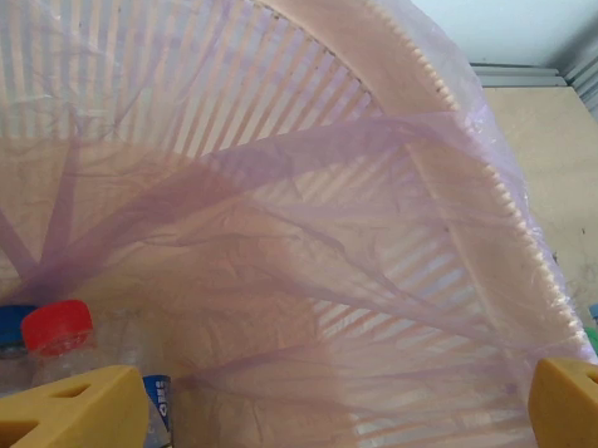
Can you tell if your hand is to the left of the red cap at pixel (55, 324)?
Nope.
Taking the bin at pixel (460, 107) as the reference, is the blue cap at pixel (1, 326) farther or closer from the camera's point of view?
Farther.
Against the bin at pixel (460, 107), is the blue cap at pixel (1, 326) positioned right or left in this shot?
Left.
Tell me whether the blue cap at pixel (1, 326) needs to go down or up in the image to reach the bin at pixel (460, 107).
Up.
